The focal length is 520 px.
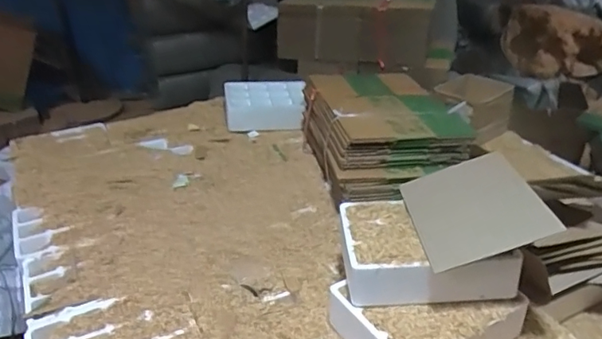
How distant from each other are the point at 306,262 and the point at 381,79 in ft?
2.116

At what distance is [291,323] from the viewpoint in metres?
0.817

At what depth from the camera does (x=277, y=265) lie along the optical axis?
3.040 ft

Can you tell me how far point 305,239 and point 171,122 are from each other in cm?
59.5

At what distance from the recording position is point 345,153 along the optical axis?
3.388ft

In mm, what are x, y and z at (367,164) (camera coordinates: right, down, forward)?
(138, -11, 1073)

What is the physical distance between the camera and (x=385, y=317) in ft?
2.408

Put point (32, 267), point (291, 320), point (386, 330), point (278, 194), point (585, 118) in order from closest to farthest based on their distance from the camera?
point (386, 330)
point (291, 320)
point (32, 267)
point (278, 194)
point (585, 118)

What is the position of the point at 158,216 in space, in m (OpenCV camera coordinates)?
(-0.286, 0.095, 1.037)

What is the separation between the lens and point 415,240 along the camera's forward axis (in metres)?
0.775

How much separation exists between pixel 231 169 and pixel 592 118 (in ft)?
5.606

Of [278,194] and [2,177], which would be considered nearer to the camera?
[278,194]

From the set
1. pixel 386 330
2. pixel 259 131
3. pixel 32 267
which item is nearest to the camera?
pixel 386 330

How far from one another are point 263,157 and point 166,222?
13.70 inches

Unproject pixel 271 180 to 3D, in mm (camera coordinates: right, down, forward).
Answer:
(-66, 24, 1173)

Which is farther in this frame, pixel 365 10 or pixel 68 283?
pixel 365 10

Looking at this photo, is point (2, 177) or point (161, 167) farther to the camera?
point (2, 177)

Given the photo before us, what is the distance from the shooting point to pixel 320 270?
0.927m

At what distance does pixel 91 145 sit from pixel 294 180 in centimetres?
53.4

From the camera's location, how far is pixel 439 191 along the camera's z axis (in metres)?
0.861

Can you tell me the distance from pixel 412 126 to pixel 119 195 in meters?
0.637

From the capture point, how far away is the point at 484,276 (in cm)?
72.2

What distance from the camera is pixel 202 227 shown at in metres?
1.012
